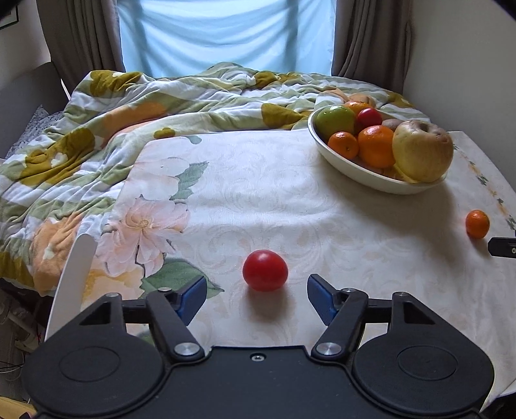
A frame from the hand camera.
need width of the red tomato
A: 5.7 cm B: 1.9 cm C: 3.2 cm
C

